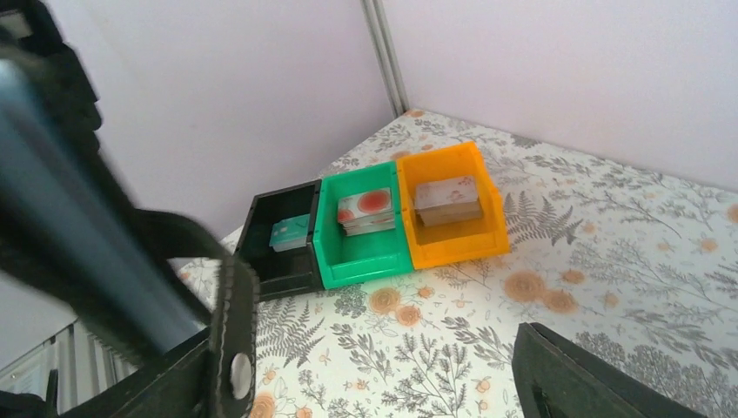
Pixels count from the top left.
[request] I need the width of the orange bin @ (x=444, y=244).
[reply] 0.122 m
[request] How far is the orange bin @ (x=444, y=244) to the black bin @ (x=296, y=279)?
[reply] 0.201 m
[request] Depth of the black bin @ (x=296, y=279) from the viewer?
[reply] 0.503 m
